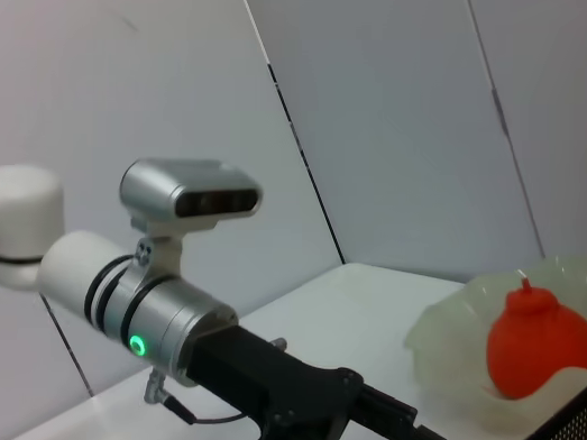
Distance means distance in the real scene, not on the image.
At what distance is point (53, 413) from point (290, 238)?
0.397 metres

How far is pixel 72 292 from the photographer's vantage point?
18.91 inches

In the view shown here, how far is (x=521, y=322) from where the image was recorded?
1.686ft

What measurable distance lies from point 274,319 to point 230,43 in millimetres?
386

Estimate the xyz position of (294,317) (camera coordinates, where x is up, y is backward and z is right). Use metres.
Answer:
(-0.129, -0.896, 0.001)

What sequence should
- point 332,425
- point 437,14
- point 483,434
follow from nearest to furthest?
point 332,425 → point 483,434 → point 437,14

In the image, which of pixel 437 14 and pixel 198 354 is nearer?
pixel 198 354

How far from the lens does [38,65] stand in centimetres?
85.1

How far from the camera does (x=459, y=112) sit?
27.29 inches

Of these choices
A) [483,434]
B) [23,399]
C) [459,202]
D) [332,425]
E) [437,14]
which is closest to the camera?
[332,425]

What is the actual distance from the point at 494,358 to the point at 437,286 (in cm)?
28.2

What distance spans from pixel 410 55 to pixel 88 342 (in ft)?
1.797

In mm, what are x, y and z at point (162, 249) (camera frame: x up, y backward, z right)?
(-20, -461, -89)

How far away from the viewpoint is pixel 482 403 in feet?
1.590

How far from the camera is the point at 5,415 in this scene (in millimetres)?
861

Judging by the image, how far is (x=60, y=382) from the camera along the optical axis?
2.917ft

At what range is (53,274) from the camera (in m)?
0.493

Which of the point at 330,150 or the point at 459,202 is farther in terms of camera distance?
the point at 330,150

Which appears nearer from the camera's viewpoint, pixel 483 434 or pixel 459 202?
pixel 483 434

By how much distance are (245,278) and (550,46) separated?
21.73 inches

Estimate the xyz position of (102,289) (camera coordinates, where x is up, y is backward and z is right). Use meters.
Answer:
(-0.047, -0.467, -0.130)

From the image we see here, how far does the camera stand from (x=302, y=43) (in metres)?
0.886

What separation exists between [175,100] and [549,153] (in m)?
0.508
